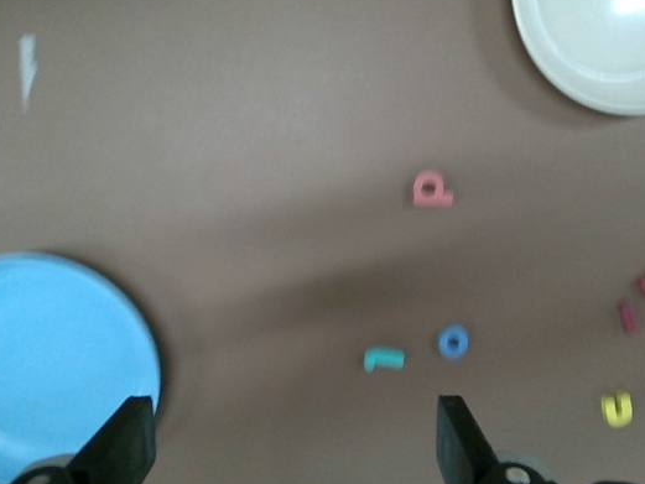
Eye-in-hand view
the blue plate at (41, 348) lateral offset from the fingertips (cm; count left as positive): 23
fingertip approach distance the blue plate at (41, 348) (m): 0.22
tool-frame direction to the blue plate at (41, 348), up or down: down
